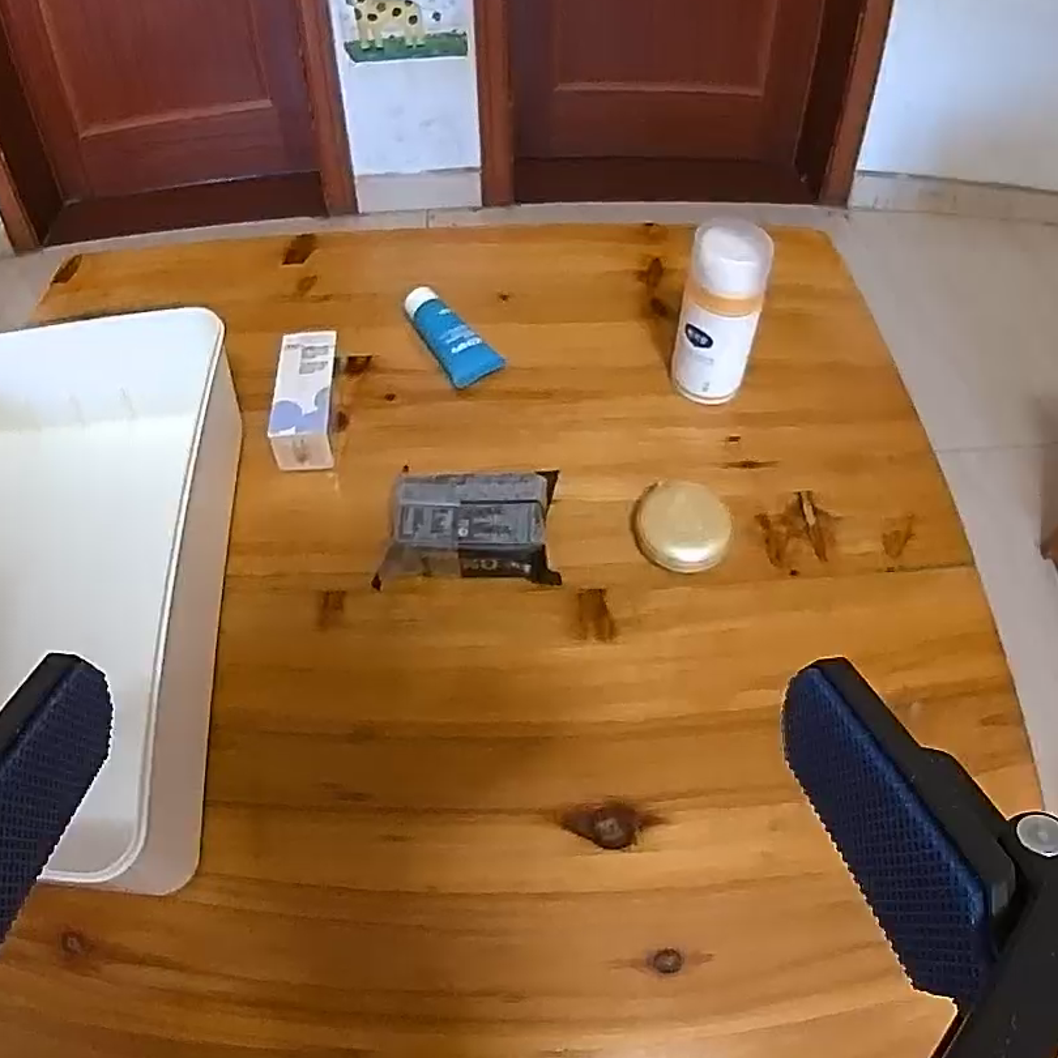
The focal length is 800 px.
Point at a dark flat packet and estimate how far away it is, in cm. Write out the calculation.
Position in the image: (469, 529)
Edge pixels: (389, 529), (546, 528)
Size in the image = sqrt((546 - 389)^2 + (529 - 528)^2) = 157 px
True size ≈ 7.8 cm
Depth = focal length * true size / size in the image = 800 * 7.8 / 157 = 39.7 cm
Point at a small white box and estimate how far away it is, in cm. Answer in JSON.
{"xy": [302, 399], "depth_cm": 46.1}
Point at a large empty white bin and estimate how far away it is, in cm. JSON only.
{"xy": [188, 588], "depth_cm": 35.2}
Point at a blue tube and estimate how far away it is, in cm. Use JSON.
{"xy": [456, 336], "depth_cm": 51.3}
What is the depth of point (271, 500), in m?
0.456
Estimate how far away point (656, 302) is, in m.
0.549
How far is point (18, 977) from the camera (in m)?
0.277
